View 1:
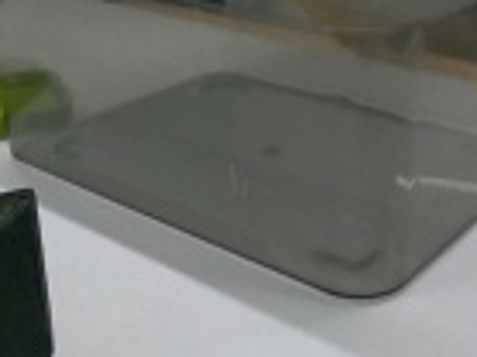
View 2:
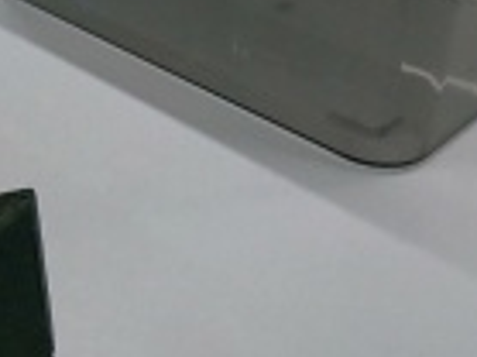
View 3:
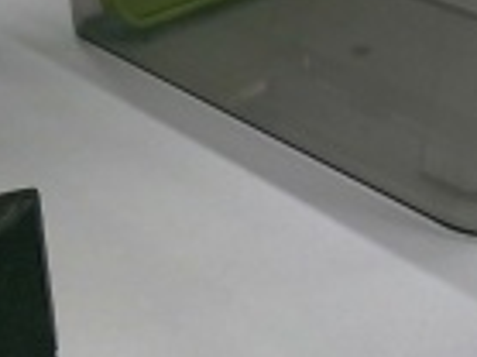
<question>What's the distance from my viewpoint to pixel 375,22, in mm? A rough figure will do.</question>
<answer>220</answer>
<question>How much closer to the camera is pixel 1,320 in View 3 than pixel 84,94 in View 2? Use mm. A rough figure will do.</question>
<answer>198</answer>
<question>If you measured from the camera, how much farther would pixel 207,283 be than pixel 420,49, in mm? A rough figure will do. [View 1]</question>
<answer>51</answer>
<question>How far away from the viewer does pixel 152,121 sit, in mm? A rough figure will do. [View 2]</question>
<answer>264</answer>
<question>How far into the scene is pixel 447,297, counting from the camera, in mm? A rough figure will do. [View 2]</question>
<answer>196</answer>
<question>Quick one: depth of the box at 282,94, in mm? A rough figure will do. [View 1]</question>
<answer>244</answer>
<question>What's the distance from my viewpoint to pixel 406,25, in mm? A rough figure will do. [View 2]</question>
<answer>216</answer>
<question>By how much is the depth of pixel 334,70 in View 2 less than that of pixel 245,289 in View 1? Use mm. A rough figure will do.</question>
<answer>36</answer>
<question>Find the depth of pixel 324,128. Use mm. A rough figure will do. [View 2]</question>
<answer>247</answer>
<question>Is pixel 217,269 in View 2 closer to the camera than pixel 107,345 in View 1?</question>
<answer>Yes</answer>
